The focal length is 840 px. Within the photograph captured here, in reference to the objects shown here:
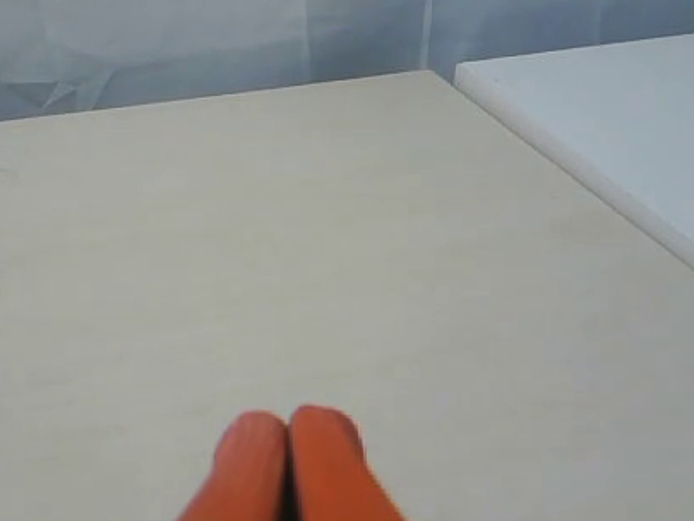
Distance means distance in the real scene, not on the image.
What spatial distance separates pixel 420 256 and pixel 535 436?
127 mm

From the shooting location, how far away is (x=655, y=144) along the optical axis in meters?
0.552

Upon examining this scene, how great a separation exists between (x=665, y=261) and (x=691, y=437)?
0.125 metres

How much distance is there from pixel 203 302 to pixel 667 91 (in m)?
0.397

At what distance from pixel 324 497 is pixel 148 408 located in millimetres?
268

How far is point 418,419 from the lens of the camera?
0.347m

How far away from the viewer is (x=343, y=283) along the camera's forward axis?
16.51 inches

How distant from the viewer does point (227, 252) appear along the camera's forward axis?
0.437 m

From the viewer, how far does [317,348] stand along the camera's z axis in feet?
1.245

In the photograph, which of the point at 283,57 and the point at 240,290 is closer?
the point at 240,290

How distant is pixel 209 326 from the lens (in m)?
0.388

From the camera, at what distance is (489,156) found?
1.762 feet

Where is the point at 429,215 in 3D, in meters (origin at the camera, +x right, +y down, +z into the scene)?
(0.046, -0.026, 0.477)

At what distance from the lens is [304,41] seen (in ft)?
2.290

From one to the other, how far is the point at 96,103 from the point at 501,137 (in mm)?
325

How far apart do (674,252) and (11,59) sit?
0.483 meters

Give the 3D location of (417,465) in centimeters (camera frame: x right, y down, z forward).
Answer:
(2.7, 7.8, 32.7)

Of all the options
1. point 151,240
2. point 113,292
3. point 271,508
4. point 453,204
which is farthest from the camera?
point 453,204

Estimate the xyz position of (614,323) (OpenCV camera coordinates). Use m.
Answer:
(0.124, 0.029, 0.404)

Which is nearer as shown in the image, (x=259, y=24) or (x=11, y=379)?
(x=11, y=379)

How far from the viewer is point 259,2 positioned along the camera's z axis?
0.666 meters

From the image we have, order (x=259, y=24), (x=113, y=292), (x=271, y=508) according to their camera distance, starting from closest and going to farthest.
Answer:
(x=271, y=508), (x=113, y=292), (x=259, y=24)

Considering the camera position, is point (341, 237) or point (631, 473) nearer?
point (631, 473)
